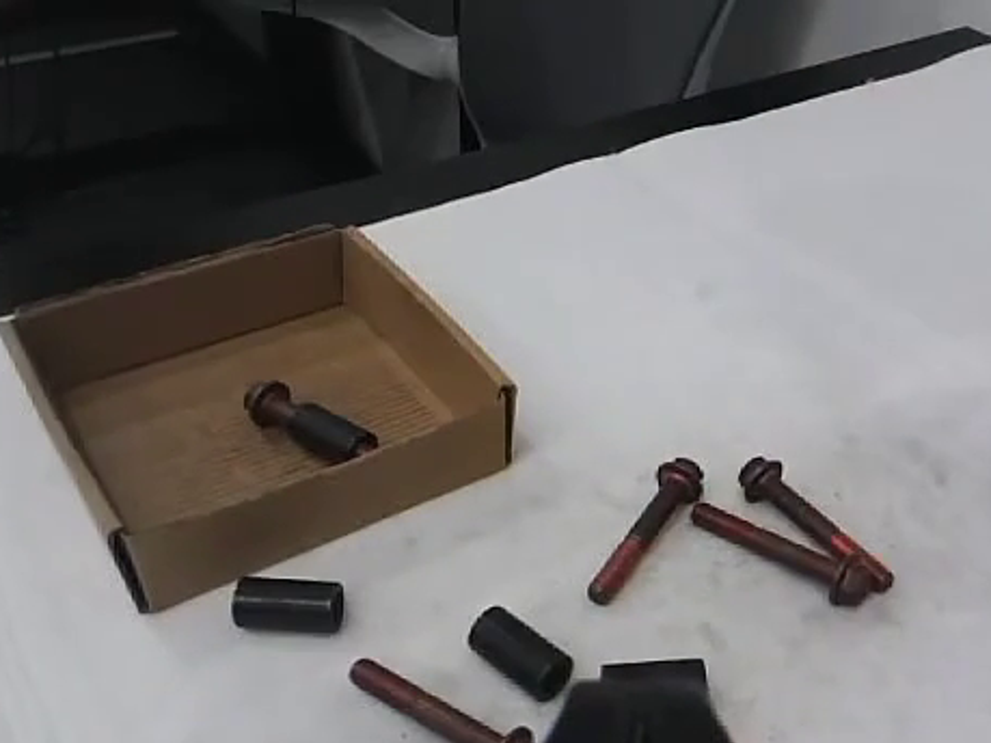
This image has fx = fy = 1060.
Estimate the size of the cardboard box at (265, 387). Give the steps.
Actual size: about 15.3 cm
Edges: (70, 469), (445, 313)
Size in the image = sqrt((445 - 70)^2 + (469 - 313)^2) = 406 px
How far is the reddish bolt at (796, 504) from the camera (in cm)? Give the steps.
Actual size: about 7.0 cm
Edges: (743, 466), (891, 572)
Size in the image = sqrt((891 - 743)^2 + (572 - 466)^2) = 182 px
Depth = focal length * actual size / size in the image = 1060 * 7.0 / 182 = 40.8 cm
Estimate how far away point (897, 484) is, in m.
0.437
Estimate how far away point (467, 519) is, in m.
0.412
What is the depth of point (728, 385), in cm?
48.5
